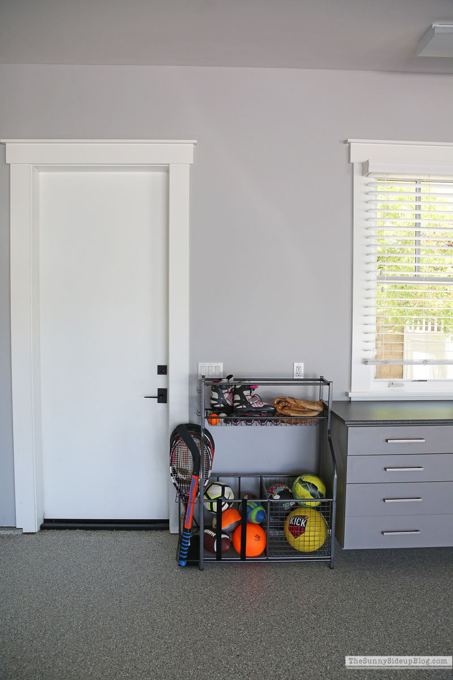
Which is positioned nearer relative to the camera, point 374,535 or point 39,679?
point 39,679

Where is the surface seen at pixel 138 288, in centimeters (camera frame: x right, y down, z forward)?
(-54, -31, 236)

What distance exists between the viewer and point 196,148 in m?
2.24

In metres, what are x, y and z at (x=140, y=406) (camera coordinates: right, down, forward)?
(-0.54, 0.41, 2.40)

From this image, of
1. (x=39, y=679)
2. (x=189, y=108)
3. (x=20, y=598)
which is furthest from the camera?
(x=189, y=108)

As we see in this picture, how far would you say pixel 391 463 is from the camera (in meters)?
1.99

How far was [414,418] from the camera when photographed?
2.00 m

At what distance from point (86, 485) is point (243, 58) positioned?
266cm

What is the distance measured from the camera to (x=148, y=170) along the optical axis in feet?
7.56

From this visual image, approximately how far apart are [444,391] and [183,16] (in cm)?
247

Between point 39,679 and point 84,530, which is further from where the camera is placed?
point 84,530

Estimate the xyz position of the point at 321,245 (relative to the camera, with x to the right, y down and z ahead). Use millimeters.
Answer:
(568, -564, 2305)

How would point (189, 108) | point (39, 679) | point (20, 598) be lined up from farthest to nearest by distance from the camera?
point (189, 108) > point (20, 598) > point (39, 679)

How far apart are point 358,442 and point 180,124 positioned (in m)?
2.00

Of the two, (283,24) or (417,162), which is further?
(417,162)

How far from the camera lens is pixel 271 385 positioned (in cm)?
212

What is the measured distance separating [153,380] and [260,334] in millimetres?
717

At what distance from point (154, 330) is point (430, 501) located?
5.84 ft

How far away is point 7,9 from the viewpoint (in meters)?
1.79

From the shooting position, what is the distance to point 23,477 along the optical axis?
230cm

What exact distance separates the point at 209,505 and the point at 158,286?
1.30 metres

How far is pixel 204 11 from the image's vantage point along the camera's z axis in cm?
178

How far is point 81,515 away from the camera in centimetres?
244
